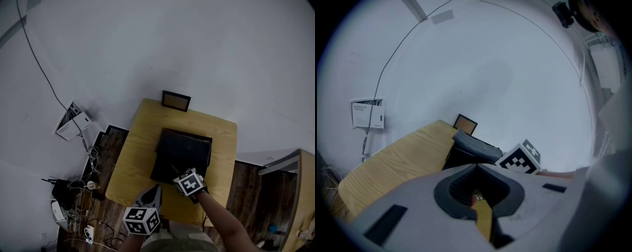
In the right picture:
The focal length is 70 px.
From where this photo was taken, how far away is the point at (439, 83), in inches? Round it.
Depth: 18 in.
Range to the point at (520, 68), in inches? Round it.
Roughly 17 in.
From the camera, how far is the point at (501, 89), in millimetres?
Roughly 471 mm.
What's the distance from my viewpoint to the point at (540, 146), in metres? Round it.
The camera is 0.60 m from the point at (540, 146).
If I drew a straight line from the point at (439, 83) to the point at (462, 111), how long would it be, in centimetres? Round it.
Roughly 26 cm.
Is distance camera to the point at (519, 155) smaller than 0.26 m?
yes
